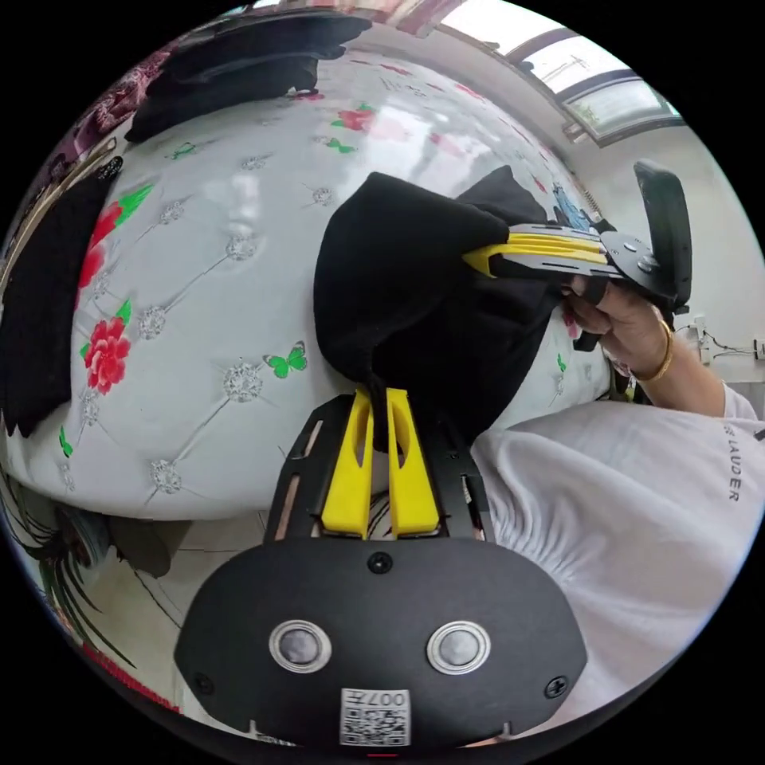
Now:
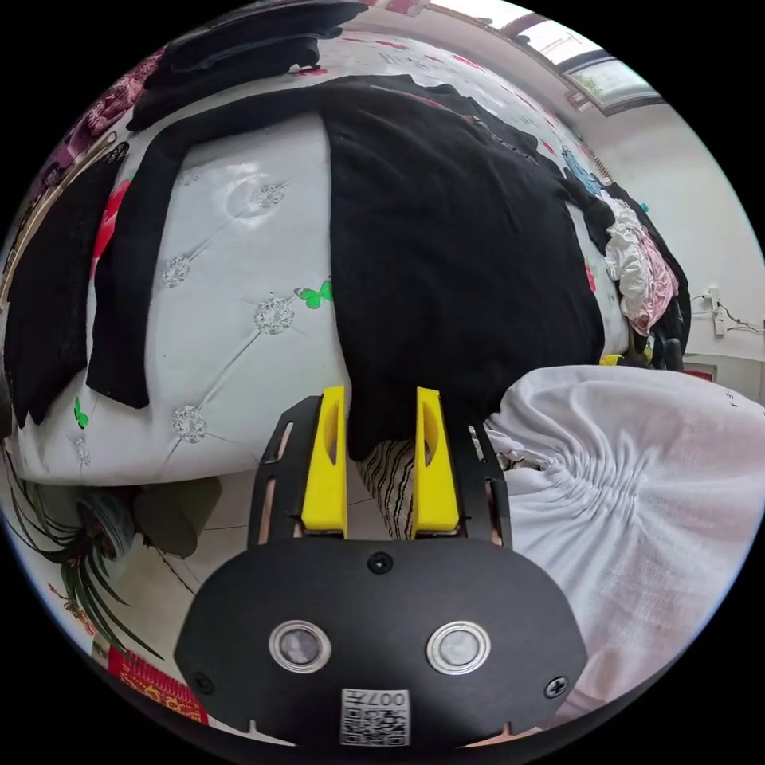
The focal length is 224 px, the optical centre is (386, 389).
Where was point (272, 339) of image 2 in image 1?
[241, 406]
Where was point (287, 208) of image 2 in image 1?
[262, 262]
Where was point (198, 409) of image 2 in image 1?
[172, 465]
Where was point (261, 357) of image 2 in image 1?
[231, 423]
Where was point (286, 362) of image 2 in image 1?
[254, 430]
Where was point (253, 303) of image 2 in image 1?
[223, 367]
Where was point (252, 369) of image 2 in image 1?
[222, 434]
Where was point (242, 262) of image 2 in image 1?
[215, 321]
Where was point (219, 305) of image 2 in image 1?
[191, 365]
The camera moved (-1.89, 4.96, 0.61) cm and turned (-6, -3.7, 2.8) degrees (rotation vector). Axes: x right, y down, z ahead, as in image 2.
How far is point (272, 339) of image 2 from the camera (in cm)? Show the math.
Same point in image 1: (241, 406)
Lens distortion: too large to triangulate
Depth: about 19.3 cm
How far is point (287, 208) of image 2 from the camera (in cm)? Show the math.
Same point in image 1: (262, 262)
Lens distortion: too large to triangulate
Depth: about 18.9 cm
